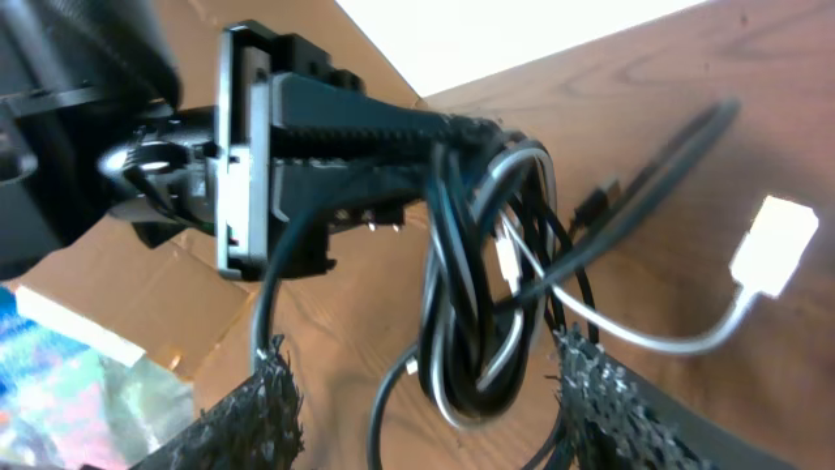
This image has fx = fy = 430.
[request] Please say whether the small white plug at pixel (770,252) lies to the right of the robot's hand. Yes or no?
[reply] Yes
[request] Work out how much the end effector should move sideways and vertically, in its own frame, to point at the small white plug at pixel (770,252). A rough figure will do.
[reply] Move the gripper 21 cm right and 4 cm down.
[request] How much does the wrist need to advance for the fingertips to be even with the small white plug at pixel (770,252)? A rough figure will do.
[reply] Close to 15 cm.
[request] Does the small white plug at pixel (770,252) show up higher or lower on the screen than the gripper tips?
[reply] In the image, the small white plug at pixel (770,252) appears higher than the gripper tips.
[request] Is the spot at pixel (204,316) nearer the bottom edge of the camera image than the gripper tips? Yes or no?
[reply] No.
